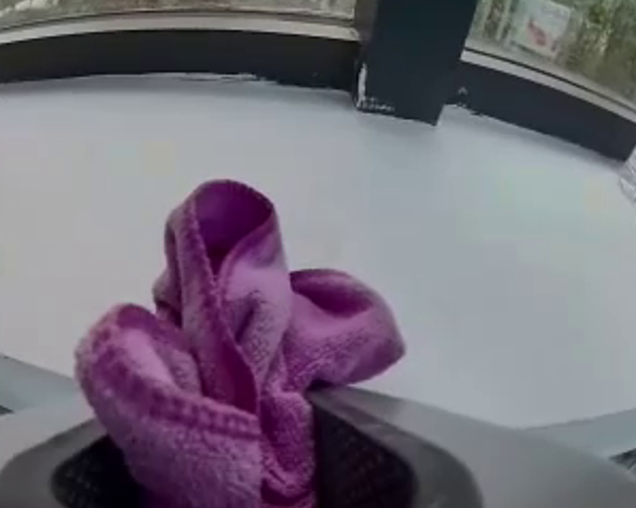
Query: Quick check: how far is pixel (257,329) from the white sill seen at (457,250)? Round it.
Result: 0.14 m
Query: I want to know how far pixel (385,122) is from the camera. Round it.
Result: 0.27 m
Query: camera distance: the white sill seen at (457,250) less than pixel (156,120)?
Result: yes
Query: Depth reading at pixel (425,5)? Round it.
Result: 0.20 m
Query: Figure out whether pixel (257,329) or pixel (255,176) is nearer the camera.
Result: pixel (257,329)
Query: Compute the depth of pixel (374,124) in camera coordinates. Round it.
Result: 0.27 m
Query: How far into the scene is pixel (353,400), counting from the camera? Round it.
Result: 0.09 m
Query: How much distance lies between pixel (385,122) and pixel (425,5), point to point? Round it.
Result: 0.10 m
